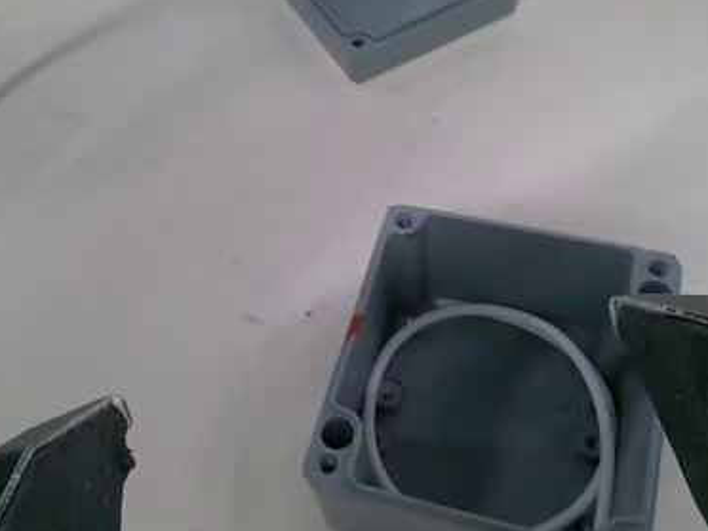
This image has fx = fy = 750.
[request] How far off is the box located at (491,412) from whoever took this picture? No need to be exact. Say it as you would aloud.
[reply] Nineteen centimetres.
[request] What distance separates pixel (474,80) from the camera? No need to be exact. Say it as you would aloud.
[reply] Twenty-eight centimetres.
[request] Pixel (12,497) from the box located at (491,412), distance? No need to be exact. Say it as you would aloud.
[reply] Fourteen centimetres.
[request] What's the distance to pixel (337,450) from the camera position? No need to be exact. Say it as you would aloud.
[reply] Sixteen centimetres.
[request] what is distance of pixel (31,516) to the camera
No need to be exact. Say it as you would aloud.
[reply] Seven centimetres.
